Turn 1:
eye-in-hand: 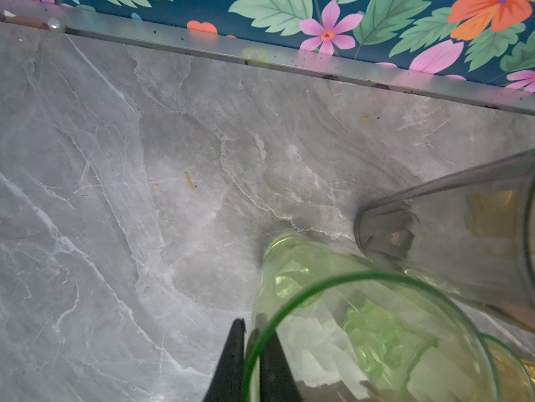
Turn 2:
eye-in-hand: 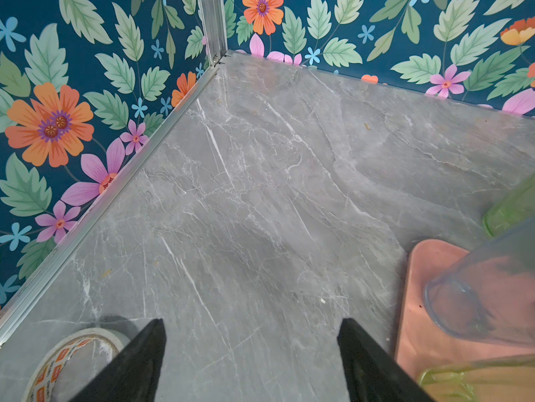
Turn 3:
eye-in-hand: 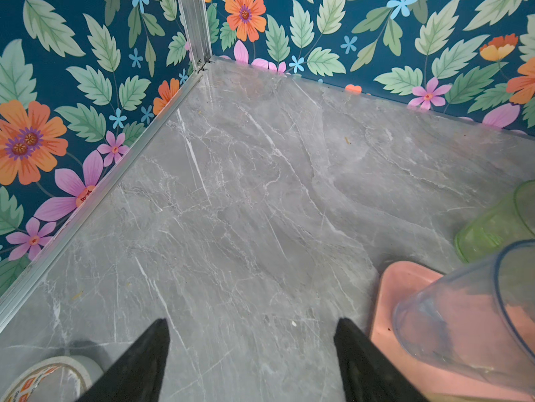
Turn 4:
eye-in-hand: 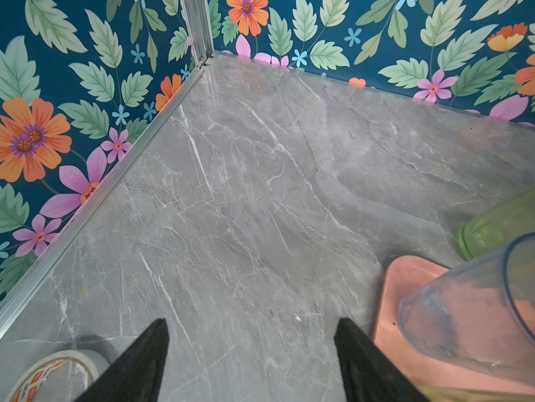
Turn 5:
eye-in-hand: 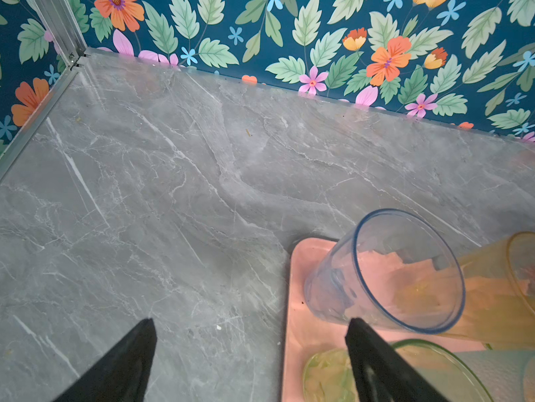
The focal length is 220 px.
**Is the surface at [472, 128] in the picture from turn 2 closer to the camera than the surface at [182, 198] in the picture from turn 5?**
No.

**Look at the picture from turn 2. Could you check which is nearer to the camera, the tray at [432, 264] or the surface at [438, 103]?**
The tray at [432, 264].

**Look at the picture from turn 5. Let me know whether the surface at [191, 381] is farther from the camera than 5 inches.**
Yes.

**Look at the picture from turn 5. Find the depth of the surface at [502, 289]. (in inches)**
Around 7.4 inches.

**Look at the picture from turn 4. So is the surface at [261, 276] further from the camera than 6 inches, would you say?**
Yes.

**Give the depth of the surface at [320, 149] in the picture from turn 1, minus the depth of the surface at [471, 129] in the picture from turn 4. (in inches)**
-6.5 inches.

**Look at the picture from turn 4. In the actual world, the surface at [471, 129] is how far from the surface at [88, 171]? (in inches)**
Around 25.2 inches.

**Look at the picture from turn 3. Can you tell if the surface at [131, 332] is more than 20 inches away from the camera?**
No.

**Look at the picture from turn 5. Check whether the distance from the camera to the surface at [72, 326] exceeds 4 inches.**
Yes.

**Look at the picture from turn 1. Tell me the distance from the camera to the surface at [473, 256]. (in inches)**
Around 4.3 inches.

